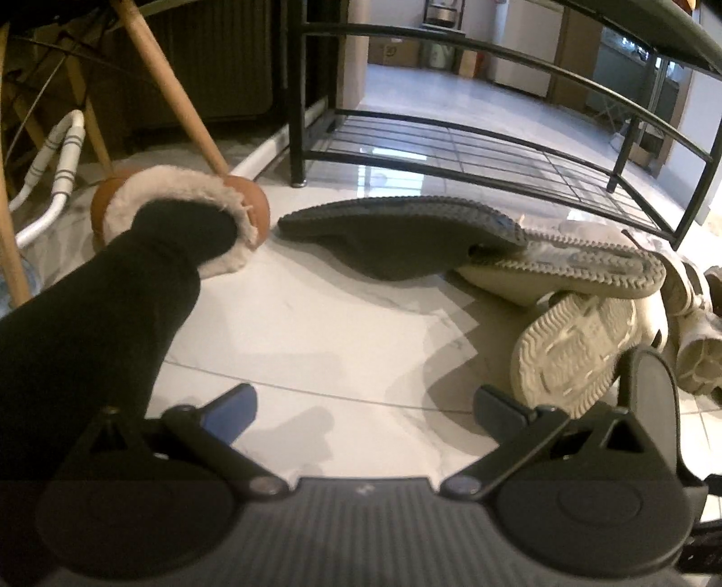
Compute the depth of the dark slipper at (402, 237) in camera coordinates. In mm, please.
Depth: 320 mm.
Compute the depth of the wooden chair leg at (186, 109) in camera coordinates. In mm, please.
Depth: 356 mm.
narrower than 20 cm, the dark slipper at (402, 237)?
Yes
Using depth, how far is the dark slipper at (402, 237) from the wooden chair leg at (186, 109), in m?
roughly 0.352 m
